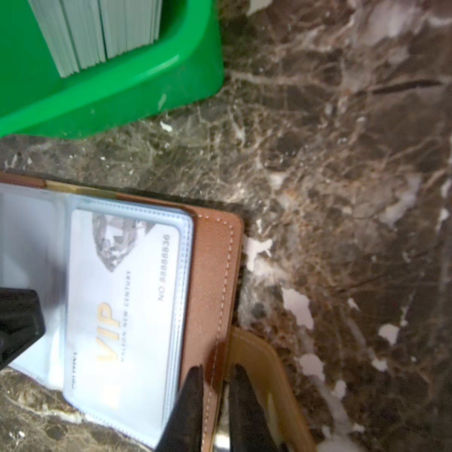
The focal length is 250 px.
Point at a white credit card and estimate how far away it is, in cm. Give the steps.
Pixel: (130, 251)
Edge pixels: (112, 427), (133, 204)
Size in pixels = √((133 − 112)² + (427 − 204)²) = 224 px
Real size ≈ 9.4 cm
Distance from the camera = focal length × real size ÷ size in pixels = 250 × 9.4 ÷ 224 = 10.5 cm
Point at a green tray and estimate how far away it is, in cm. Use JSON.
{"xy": [11, 95], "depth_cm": 9.8}
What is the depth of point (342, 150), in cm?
8.2
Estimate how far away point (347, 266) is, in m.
0.084
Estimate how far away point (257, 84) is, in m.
0.090
